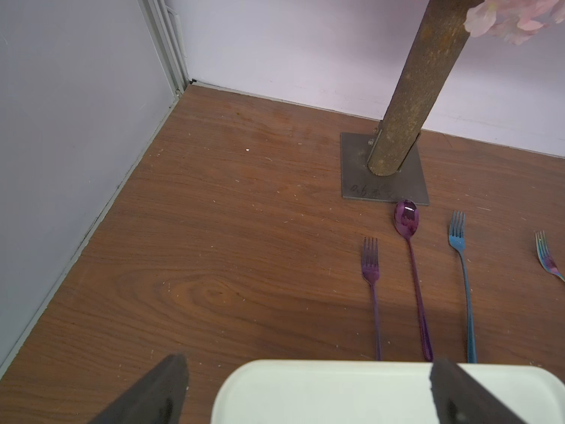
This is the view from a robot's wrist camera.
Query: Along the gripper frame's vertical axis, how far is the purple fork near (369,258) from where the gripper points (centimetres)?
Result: The gripper should go 13.0 centimetres down.
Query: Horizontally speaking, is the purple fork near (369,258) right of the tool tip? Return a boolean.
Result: True
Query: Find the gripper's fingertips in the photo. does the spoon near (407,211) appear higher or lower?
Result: In the photo, the spoon near (407,211) appears higher than the gripper's fingertips.
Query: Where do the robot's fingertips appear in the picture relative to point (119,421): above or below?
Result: In the picture, the robot's fingertips are above point (119,421).
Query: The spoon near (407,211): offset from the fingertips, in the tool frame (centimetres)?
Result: Shift 15.8 centimetres right, 8.1 centimetres down and 29.7 centimetres forward.
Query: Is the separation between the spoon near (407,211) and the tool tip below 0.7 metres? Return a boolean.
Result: True
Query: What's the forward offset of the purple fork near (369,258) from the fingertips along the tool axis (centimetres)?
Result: Close to 24.8 centimetres.
